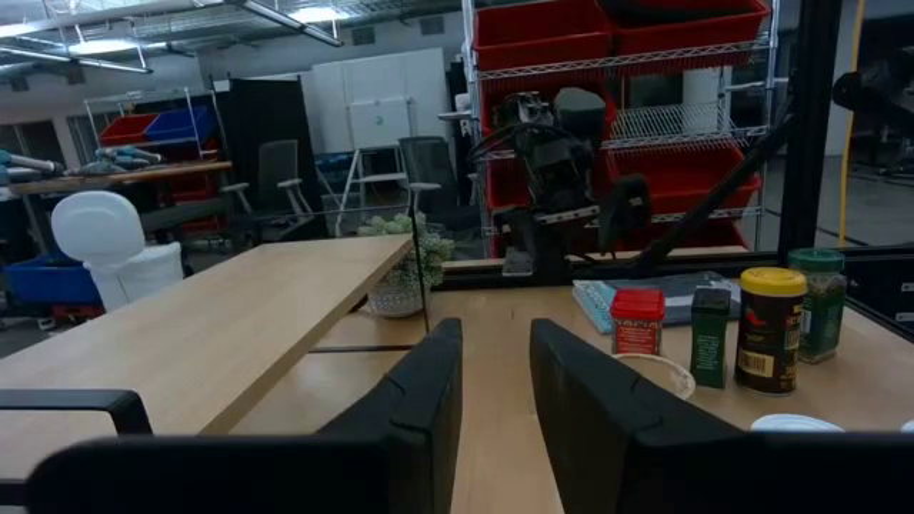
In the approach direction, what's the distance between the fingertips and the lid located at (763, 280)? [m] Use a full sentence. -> The gripper's remaining advance to be level with the lid located at (763, 280) is 0.269 m.
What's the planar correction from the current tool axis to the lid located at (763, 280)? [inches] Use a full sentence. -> Move the gripper 9.8 in to the right and 3.7 in down.
